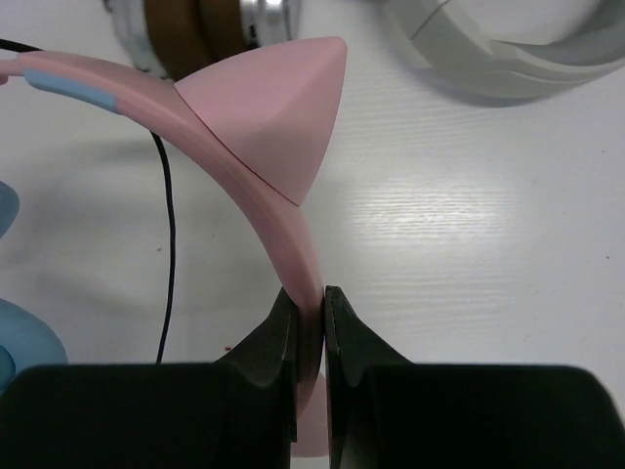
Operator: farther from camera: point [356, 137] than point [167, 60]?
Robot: Yes
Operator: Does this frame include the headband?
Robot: Yes
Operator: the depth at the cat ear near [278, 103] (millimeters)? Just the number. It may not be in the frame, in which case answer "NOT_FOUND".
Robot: 104
